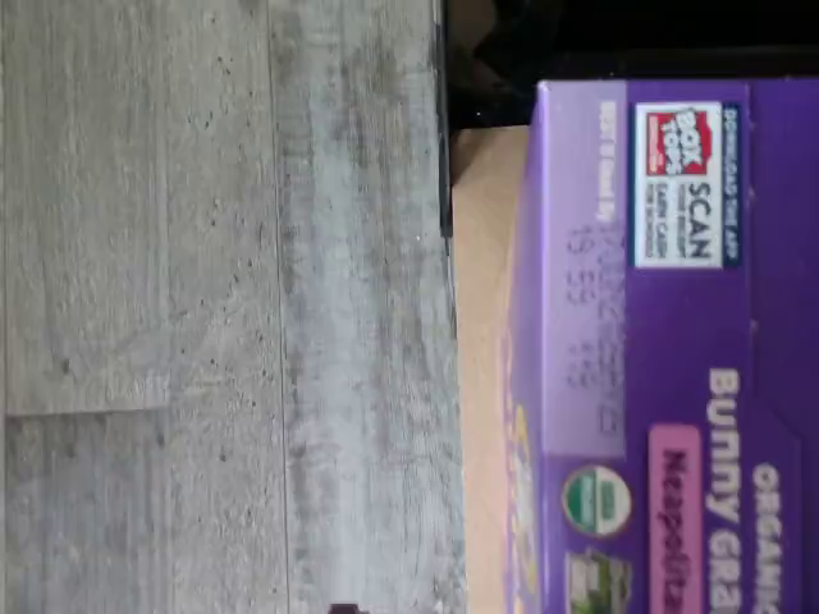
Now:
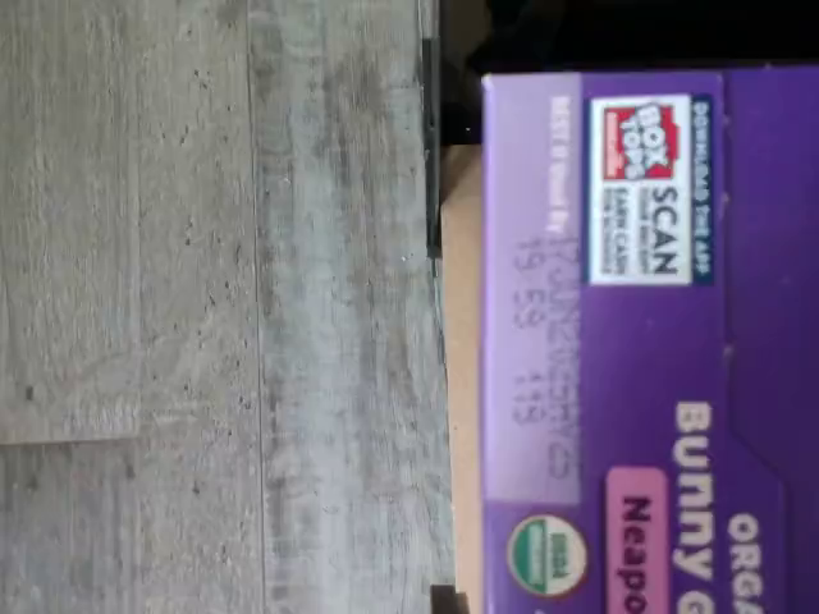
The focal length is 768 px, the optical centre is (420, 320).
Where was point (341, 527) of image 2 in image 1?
[358, 493]
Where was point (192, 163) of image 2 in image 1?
[216, 146]
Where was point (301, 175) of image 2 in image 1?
[320, 158]
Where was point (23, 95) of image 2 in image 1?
[56, 82]
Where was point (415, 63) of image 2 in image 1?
[429, 48]
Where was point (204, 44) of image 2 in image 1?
[227, 31]
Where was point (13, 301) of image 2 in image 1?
[49, 279]
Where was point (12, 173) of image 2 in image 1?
[46, 157]
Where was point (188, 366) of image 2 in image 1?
[214, 341]
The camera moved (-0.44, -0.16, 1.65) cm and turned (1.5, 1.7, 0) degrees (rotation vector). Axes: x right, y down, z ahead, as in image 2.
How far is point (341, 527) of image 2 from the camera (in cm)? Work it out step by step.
Match in image 1: (358, 493)
Lens distortion: small
With the camera's turn undone = (358, 493) rotated by (-1.5, -1.7, 0) degrees = (335, 515)
Parallax in y = 515 - 527 = -12 px
Pixels from centre = 515 - 320 = 195 px
Depth = (focal length * move down - pixels from centre * move ahead) / parallax = (768 * (-0.16) - 195 * 1.65) / (-12) = (-122.88 - 321.75) / (-12) = -444.63 / (-12) = 37.1 cm
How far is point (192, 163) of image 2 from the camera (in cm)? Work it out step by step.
Match in image 1: (216, 146)
Lens distortion: small
With the camera's turn undone = (216, 146) rotated by (-1.5, -1.7, 0) degrees = (193, 166)
Parallax in y = 166 - 163 = 3 px, too small to triangulate
Estimated depth ~ 38.5 cm
